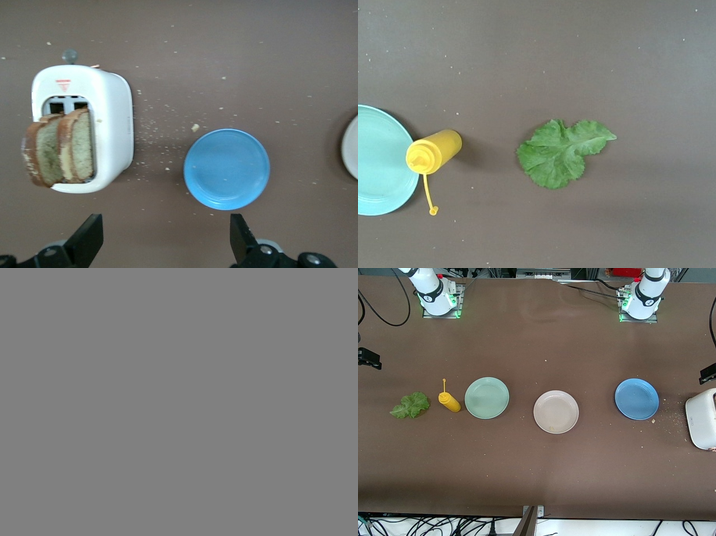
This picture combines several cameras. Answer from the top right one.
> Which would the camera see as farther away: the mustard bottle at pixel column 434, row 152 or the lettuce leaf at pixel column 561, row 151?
The lettuce leaf, it's more distant.
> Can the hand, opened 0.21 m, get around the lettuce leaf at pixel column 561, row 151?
yes
